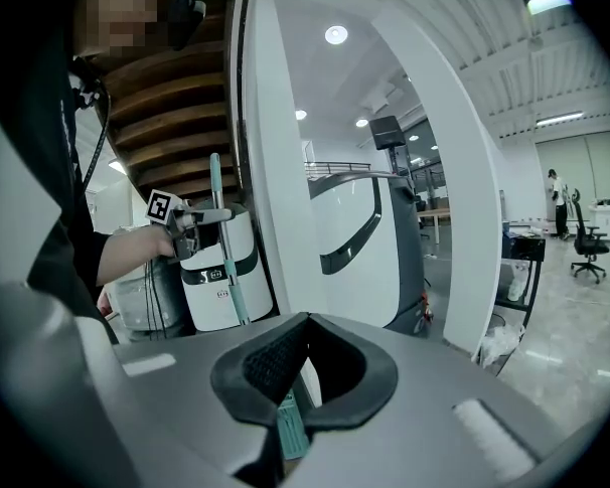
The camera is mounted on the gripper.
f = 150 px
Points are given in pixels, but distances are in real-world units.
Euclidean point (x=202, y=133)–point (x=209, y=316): 1.6 metres
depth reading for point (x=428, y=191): 4.7 metres
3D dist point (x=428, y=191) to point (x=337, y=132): 4.4 metres
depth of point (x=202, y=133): 1.1 metres
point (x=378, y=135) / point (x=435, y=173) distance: 5.5 metres
